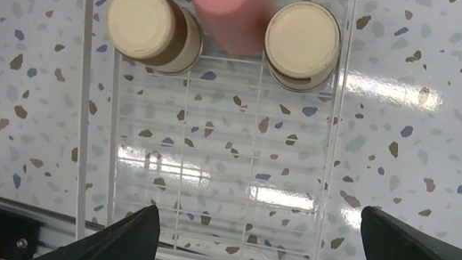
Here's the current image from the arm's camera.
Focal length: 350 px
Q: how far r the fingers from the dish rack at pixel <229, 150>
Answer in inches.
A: 12.3 in
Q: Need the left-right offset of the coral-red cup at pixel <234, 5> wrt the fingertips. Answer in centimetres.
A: 2.2 cm to the left
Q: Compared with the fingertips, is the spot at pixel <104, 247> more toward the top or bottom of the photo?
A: bottom
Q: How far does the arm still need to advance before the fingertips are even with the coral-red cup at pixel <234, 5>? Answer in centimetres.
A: 20.5 cm
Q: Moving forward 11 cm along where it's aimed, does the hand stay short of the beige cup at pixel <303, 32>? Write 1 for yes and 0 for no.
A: 1
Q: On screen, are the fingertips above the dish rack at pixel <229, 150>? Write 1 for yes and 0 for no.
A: 0
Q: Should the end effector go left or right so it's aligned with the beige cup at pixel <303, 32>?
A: right
